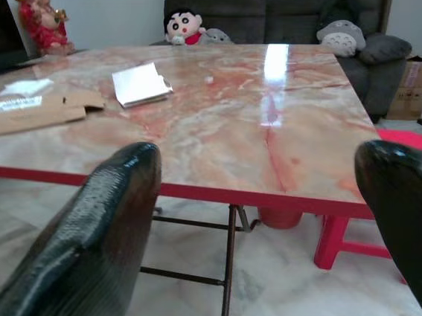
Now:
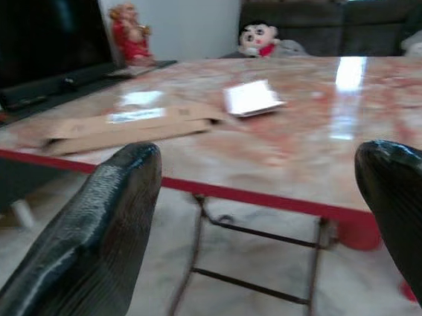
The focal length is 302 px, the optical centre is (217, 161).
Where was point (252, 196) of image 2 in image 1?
hidden
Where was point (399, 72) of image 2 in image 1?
[294, 58]
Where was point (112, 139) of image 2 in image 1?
out of view
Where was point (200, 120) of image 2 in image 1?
[77, 108]
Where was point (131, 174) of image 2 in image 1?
on the gripper
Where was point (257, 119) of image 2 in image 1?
[142, 105]
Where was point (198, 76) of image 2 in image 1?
[101, 64]
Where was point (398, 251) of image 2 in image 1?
on the gripper
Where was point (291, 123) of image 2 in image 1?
[174, 107]
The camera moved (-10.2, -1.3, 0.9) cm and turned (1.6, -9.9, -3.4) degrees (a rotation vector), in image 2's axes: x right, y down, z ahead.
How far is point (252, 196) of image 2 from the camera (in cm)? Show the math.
Same point in image 1: hidden, so can't triangulate
Estimated depth ~ 32.6 cm
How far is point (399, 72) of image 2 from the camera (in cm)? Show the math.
Same point in image 1: (294, 58)
Lens distortion: small
Without the rotation = (294, 58) rotated by (-1.6, 9.9, 3.4) degrees = (358, 68)
Disparity in x = 358 - 399 = -41 px
Pixels from centre = 358 - 217 = 141 px
Depth = (focal length * move right - pixels from centre * move ahead) / disparity = (302 * (-10.2) - 141 * 0.9) / (-41) = (-3080.4 - 126.9) / (-41) = -3207.3 / (-41) = 78.2 cm
